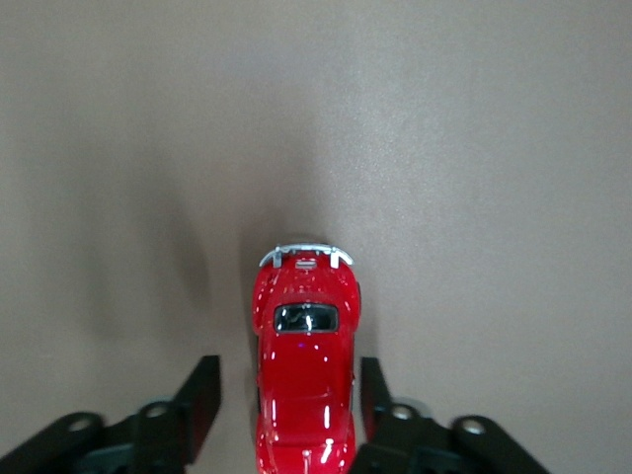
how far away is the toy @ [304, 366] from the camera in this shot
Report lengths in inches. 5 in or so.
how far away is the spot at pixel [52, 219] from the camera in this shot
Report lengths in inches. 7 in or so.
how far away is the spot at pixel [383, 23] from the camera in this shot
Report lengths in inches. 6 in or so.
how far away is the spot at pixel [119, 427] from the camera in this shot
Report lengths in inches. 5 in or so.
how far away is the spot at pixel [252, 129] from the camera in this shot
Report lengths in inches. 6 in or so.
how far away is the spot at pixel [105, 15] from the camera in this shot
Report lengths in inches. 6 in or so.
